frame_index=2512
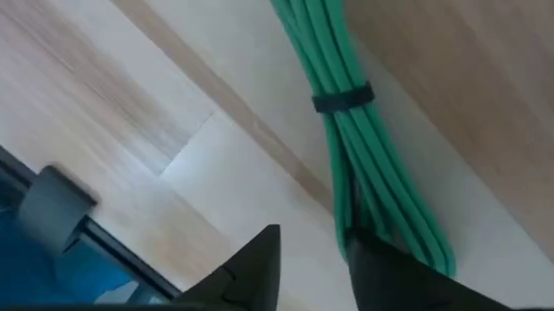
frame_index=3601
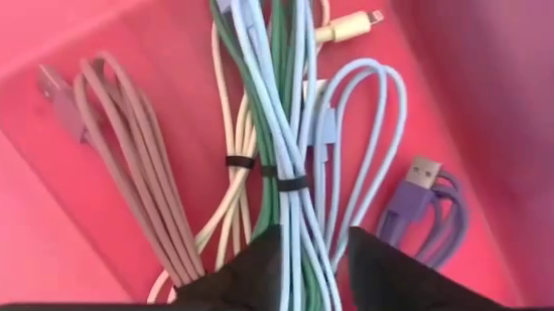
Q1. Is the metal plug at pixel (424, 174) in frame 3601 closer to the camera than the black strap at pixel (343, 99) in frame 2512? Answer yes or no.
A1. No.

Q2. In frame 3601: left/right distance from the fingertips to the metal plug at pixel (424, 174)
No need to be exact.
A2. Right 5 centimeters.

